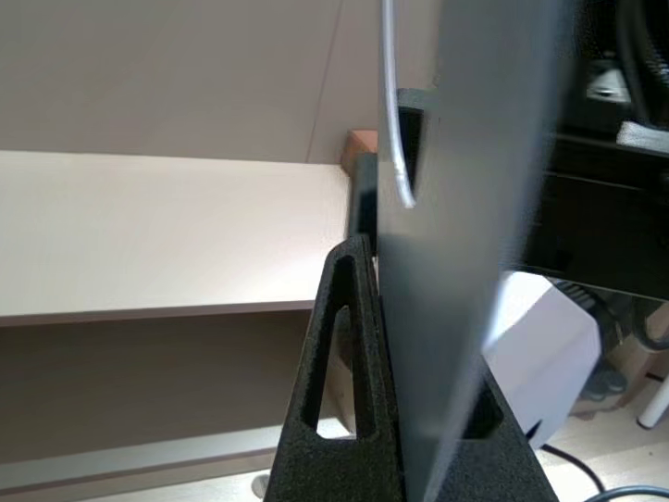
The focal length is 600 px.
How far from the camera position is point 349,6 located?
1133 millimetres

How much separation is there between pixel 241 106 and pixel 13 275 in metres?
0.538

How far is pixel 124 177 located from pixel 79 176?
0.075 meters

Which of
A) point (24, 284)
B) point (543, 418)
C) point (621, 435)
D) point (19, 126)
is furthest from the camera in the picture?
point (621, 435)

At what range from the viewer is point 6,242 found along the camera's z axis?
33.54 inches

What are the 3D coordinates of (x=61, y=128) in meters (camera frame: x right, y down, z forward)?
(-0.481, -0.216, 1.068)

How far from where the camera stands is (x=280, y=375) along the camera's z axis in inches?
47.72

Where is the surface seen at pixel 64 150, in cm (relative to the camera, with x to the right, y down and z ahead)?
(-48.6, -18.0, 108.8)

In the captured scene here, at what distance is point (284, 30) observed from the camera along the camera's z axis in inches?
43.75

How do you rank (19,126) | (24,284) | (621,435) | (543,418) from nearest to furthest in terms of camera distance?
(543,418) → (24,284) → (19,126) → (621,435)

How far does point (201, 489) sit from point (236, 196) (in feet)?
1.702

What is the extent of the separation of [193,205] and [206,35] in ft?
0.977

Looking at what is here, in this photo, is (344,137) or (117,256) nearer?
(117,256)

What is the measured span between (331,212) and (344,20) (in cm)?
35.6

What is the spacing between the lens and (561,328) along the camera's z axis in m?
0.370

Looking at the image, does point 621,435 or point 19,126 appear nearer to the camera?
point 19,126

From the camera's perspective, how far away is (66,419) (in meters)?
1.009

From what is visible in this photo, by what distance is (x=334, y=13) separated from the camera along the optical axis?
112.9cm

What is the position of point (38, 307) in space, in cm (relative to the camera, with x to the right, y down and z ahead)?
(-37.9, 7.2, 76.2)

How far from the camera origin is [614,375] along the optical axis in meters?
1.437

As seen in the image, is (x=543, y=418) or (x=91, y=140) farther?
(x=91, y=140)

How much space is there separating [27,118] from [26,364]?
440 millimetres

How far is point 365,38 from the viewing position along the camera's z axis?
1173mm
